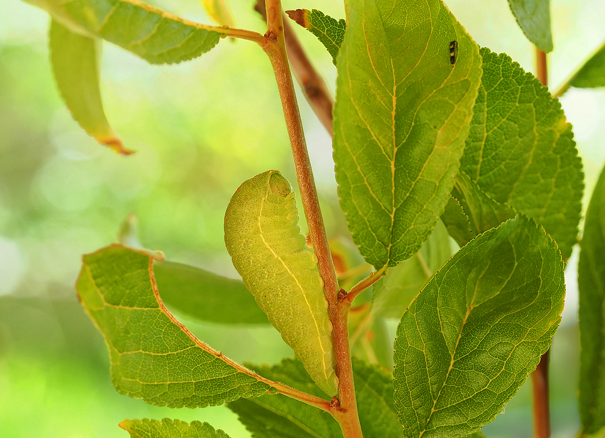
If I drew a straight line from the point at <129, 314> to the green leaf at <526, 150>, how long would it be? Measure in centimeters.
about 7.0 cm
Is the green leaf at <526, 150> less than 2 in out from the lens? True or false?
false
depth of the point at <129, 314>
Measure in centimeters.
about 13.0 cm
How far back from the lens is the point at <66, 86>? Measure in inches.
about 6.9 in
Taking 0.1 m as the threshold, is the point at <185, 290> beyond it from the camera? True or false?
true
